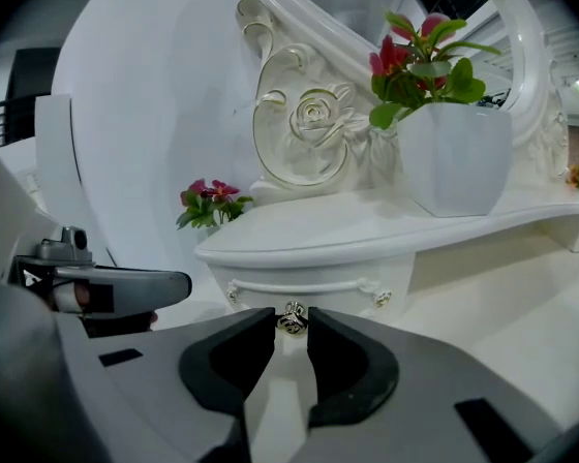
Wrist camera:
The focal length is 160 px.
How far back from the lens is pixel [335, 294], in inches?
The camera is separated from pixel [335, 294] by 4.0 inches.
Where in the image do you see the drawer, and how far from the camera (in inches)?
[311, 277], 3.8 inches
